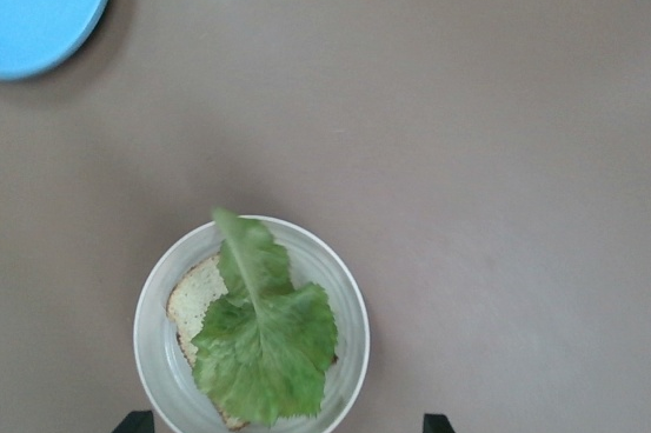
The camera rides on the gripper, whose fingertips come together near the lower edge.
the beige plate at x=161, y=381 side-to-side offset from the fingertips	12.4 cm left
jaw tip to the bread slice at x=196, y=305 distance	24.1 cm
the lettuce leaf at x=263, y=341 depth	32.9 cm
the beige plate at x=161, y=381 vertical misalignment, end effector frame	6.9 cm down
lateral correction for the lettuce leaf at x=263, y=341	3.1 cm left
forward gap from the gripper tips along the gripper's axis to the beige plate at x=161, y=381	21.5 cm
